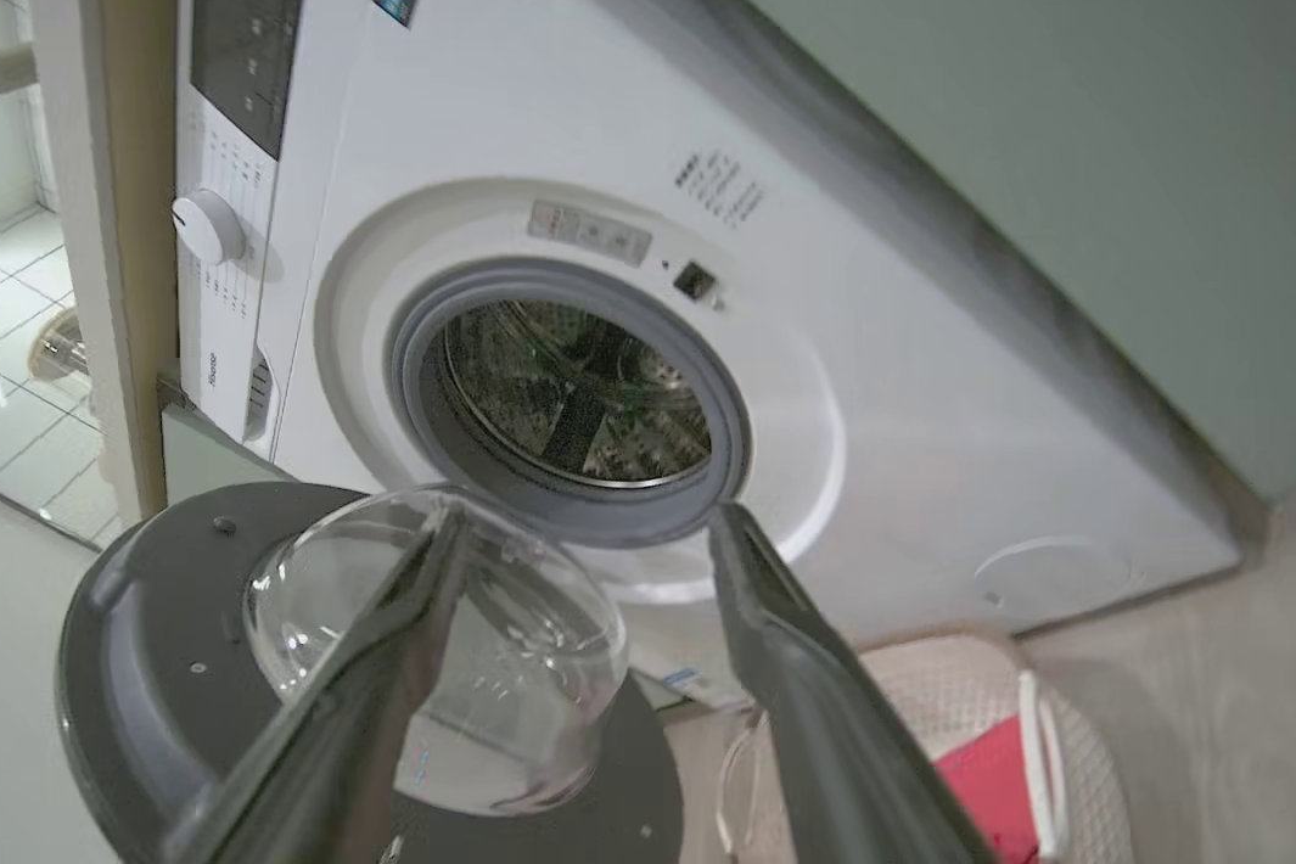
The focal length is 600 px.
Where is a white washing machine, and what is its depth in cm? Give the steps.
Position in the image: (593, 284)
Edges: (182, 50), (1149, 590)
Span in pixels = √((1149 - 182)² + (590 - 50)²) = 1108 px
True span ≈ 81.2 cm
Distance from the camera = focal length × true span / span in pixels = 600 × 81.2 / 1108 = 44.0 cm
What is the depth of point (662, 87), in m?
0.312
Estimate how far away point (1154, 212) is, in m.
0.293
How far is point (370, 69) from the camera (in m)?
0.346
